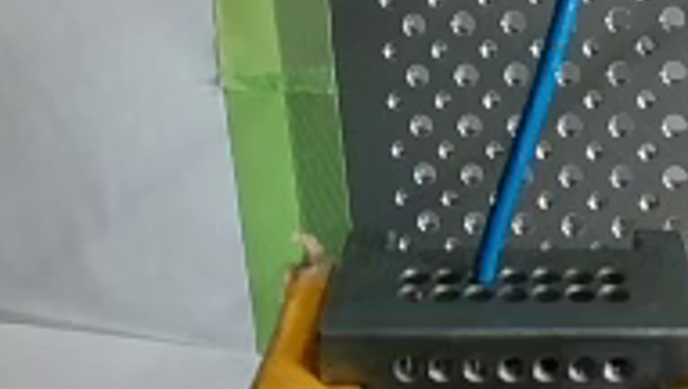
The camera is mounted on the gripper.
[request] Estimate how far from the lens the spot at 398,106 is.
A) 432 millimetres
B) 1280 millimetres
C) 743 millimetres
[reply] A
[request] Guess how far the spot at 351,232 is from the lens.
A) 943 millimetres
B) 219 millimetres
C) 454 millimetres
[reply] C
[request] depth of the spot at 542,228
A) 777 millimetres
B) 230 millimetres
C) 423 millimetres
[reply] C
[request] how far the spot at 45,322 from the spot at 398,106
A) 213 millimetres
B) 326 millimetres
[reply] A
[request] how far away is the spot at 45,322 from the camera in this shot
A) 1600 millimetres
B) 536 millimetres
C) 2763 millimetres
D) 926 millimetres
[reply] B
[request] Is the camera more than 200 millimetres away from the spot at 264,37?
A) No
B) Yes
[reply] B
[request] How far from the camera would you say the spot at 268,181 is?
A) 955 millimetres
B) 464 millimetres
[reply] B
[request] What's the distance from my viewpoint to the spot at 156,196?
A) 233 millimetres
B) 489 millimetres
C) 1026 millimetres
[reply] B
